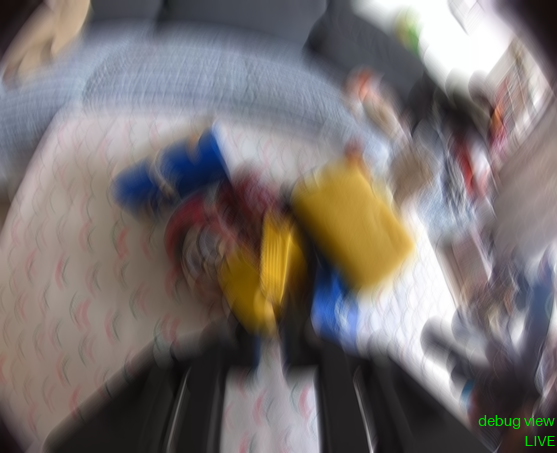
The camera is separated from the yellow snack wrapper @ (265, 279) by 9.3cm.
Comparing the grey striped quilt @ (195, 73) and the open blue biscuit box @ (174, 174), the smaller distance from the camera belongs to the open blue biscuit box.
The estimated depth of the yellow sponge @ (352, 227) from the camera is 12.9cm.
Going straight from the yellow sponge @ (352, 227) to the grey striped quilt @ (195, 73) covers 35.7cm.
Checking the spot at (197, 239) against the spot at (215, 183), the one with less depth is the spot at (197, 239).
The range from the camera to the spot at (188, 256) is 14.2cm.
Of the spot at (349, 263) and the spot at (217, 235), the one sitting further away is the spot at (217, 235).
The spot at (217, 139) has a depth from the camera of 13.9cm.
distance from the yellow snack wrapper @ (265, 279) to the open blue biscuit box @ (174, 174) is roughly 10.9cm
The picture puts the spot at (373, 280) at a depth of 12.1cm.
